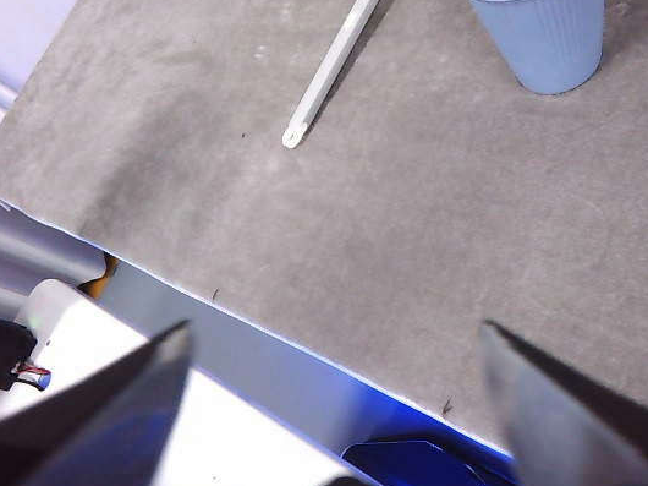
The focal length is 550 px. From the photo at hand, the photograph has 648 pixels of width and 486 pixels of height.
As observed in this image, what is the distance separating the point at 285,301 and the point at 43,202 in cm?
39.9

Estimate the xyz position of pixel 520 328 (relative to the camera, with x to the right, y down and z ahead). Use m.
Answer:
(0.116, 0.051, 0.326)

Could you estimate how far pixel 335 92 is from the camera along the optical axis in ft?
1.581

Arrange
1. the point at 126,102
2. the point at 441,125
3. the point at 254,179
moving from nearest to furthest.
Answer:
the point at 441,125
the point at 254,179
the point at 126,102

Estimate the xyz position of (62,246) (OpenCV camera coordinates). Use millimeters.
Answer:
(-784, 10, 1689)

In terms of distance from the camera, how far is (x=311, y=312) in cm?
40.6

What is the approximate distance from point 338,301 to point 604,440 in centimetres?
32.4

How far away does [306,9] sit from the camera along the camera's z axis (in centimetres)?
54.6

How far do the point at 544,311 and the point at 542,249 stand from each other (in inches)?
1.54

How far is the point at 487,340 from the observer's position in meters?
0.107

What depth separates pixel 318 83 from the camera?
1.571ft

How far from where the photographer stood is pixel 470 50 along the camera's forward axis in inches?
16.57

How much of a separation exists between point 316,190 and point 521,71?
17.8 cm

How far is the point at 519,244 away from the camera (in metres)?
0.344

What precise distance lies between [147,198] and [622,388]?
44.8 centimetres

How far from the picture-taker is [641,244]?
30.8cm

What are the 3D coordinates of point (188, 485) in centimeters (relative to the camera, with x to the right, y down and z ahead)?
(-9.7, 17.4, 40.5)

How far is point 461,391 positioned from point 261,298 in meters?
0.175

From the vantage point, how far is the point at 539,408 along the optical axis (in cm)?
9.0

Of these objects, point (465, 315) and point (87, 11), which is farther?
point (87, 11)

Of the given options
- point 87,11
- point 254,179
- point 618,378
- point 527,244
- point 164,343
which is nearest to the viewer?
point 164,343

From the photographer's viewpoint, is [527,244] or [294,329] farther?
[294,329]

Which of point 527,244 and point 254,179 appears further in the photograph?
point 254,179
